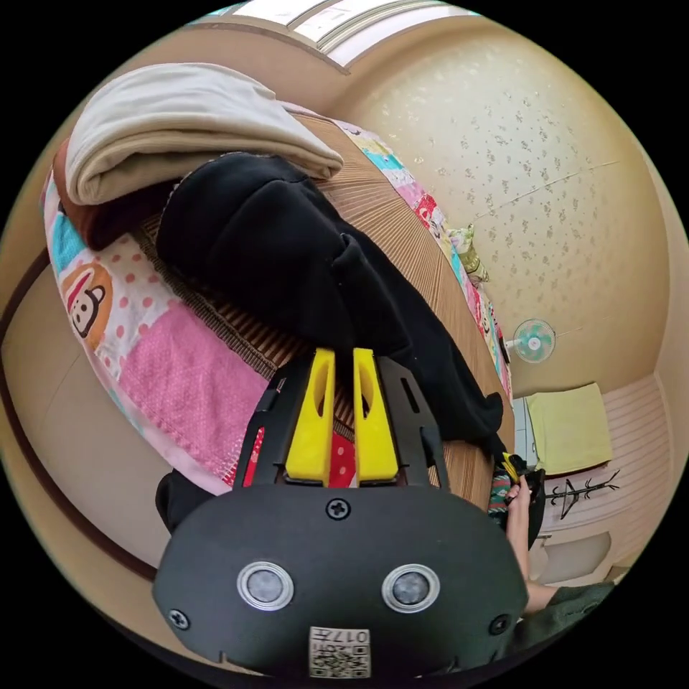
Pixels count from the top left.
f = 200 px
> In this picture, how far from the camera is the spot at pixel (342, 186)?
485 mm
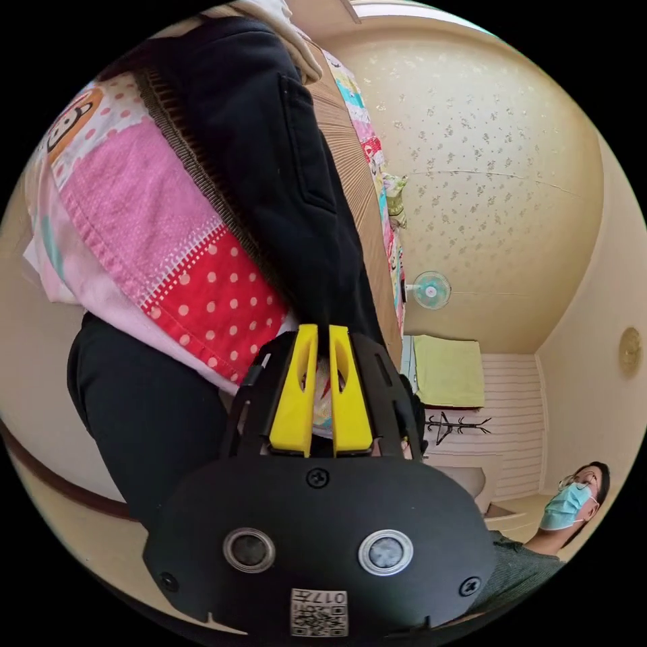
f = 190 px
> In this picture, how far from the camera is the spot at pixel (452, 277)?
2332 mm
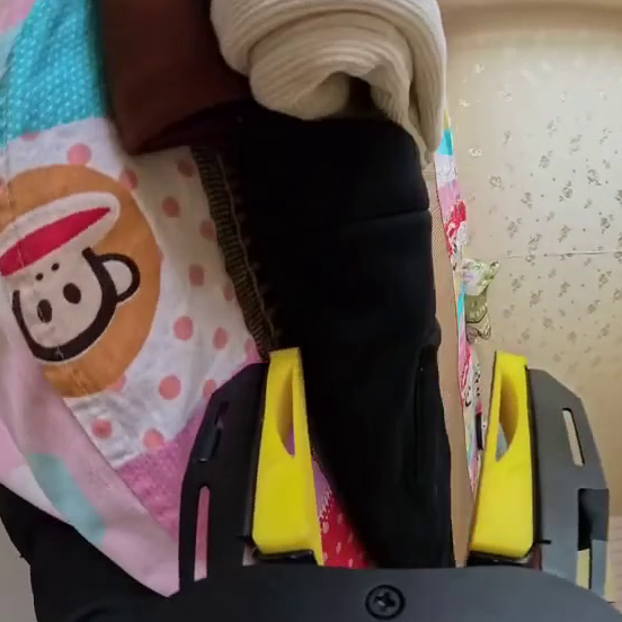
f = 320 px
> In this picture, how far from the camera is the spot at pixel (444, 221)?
1230 mm
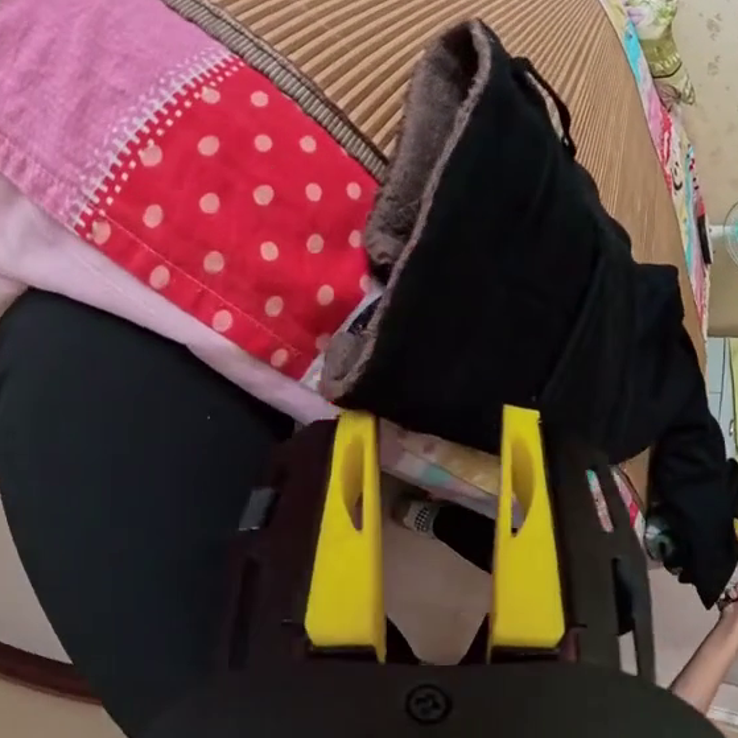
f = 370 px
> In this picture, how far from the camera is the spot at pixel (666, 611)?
1914 mm
